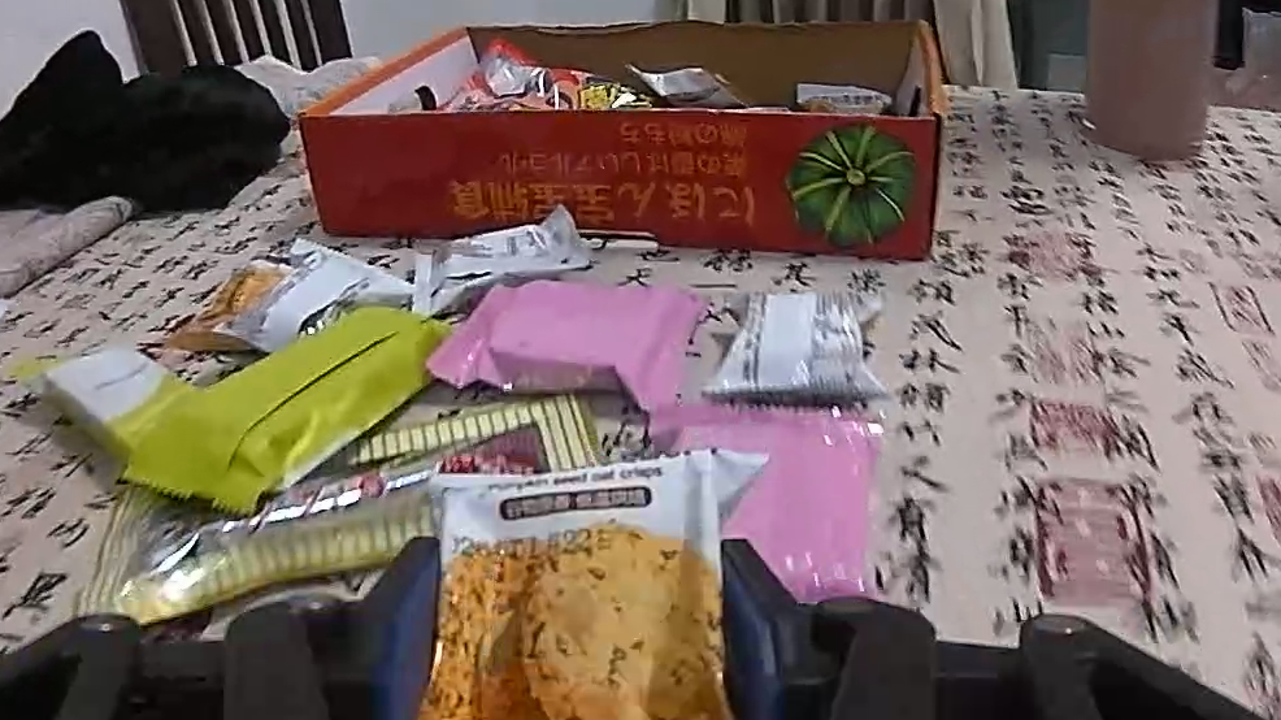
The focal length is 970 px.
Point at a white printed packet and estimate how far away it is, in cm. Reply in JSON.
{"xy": [797, 348], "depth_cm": 30.9}
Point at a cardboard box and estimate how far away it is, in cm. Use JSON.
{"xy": [393, 167], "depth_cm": 48.4}
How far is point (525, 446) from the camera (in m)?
0.321
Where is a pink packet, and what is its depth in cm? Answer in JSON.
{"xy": [537, 337], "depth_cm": 35.3}
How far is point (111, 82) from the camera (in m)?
0.668
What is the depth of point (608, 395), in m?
0.348
